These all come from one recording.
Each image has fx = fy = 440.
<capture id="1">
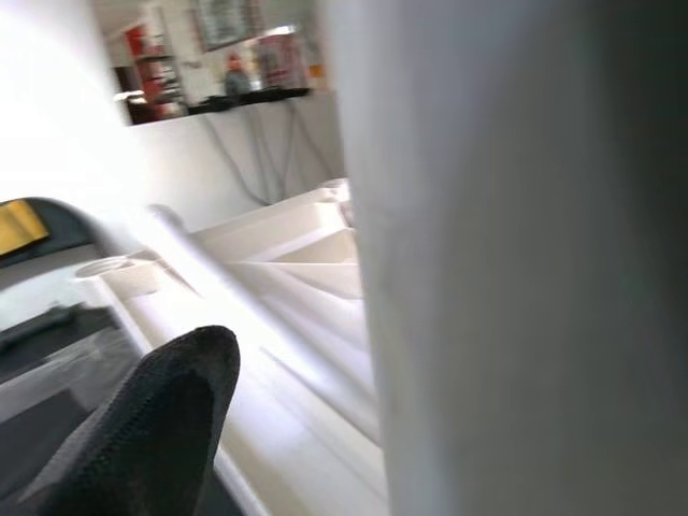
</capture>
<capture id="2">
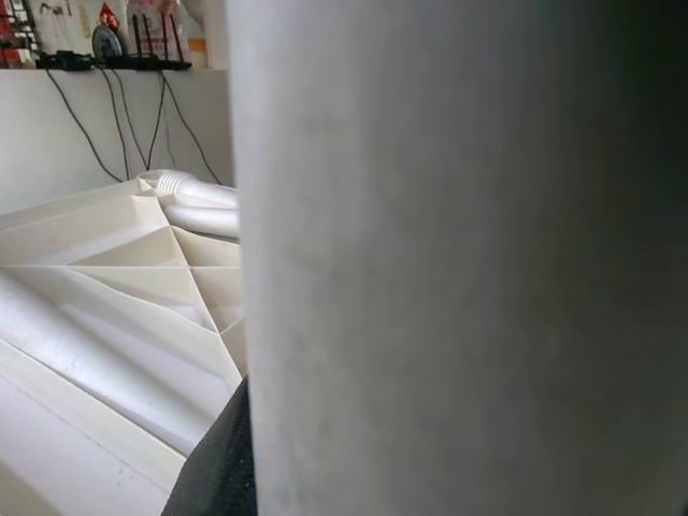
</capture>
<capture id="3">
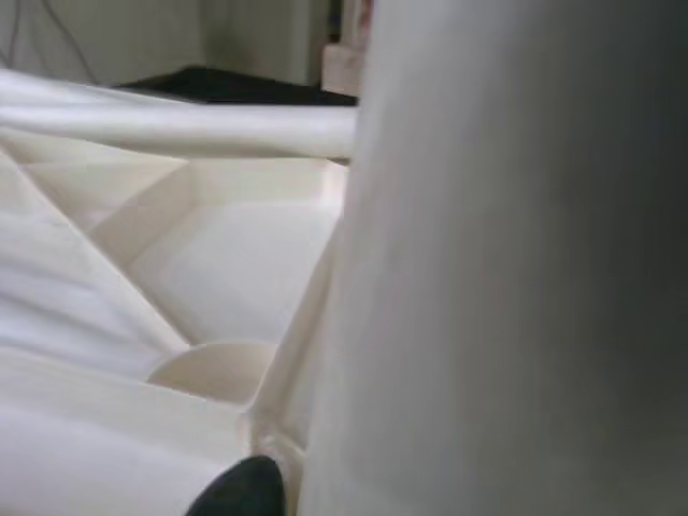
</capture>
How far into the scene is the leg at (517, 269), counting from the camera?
The depth is 4.4 centimeters.

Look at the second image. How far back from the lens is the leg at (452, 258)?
The leg at (452, 258) sits about 5.6 centimeters away.

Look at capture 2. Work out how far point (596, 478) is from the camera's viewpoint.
Around 6.3 centimeters.

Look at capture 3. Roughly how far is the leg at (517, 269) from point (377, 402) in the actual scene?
About 3.3 centimeters apart.

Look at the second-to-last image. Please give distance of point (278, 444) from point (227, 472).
Around 0.8 centimeters.

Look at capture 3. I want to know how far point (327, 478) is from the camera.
Estimated at 7.6 centimeters.

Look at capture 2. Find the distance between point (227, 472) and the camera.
I'd say 6.3 centimeters.

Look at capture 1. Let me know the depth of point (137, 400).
About 6.7 centimeters.

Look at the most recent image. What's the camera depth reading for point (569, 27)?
4.4 centimeters or so.

